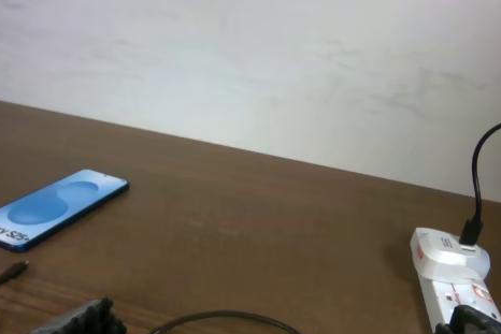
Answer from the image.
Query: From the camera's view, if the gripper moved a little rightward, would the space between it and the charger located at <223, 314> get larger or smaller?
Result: Larger
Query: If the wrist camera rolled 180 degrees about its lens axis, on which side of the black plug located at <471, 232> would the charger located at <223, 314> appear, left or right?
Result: Right
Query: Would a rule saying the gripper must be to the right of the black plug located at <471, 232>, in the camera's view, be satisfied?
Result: No
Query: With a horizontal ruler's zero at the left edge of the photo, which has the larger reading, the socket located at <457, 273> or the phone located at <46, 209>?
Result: The socket
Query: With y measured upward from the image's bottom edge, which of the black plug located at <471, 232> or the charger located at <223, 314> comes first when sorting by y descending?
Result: The black plug
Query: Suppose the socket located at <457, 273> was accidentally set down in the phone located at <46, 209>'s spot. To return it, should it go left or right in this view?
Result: Right
